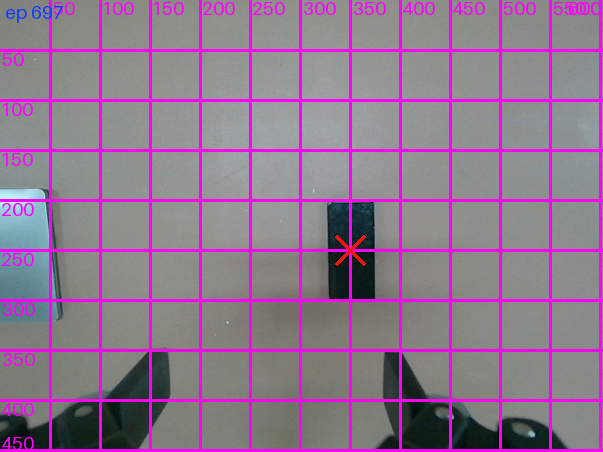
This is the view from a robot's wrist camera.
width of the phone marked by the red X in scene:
7.1 cm
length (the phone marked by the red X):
15.5 cm
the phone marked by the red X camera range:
56.1 cm
